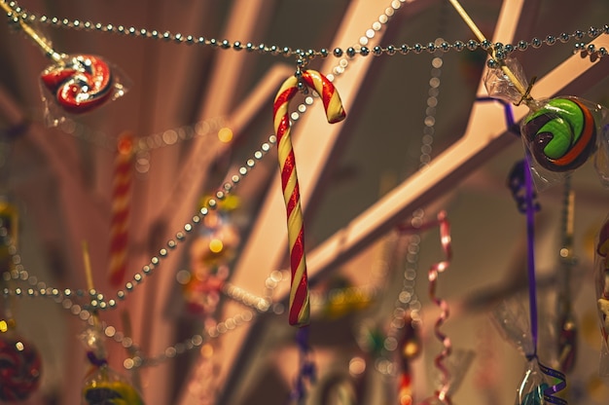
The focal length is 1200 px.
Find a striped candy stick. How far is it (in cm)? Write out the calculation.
Position in the image: (294, 185)
Endpoints: (294, 323), (304, 70)
Size in the image = √((304 − 294)² + (323 − 70)²) = 253 px
Actual size ≈ 14.6 cm
Distance from the camera = focal length × actual size / size in the image = 1200 × 14.6 / 253 = 69.2 cm
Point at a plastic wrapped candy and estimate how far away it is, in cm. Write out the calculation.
Position in the image: (552, 127)
Endpoints: (495, 67), (601, 179)
Size in the image = √((601 − 495)² + (179 − 67)²) = 154 px
Actual size ≈ 8.6 cm
Distance from the camera = focal length × actual size / size in the image = 1200 × 8.6 / 154 = 67.0 cm
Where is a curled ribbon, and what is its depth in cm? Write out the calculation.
Position in the image: (442, 307)
Endpoints: (442, 211), (442, 400)
Size in the image = 400 − 211 = 189 px
Actual size ≈ 13.0 cm
Distance from the camera = focal length × actual size / size in the image = 1200 × 13.0 / 189 = 82.5 cm
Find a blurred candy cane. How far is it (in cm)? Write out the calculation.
Position in the image: (120, 210)
Endpoints: (116, 286), (125, 132)
Size in the image = √((125 − 116)² + (286 − 132)²) = 154 px
Actual size ≈ 13.3 cm
Distance from the camera = focal length × actual size / size in the image = 1200 × 13.3 / 154 = 103.6 cm
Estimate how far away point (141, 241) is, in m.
1.16
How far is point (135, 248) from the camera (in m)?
1.16
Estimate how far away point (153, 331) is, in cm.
113.5
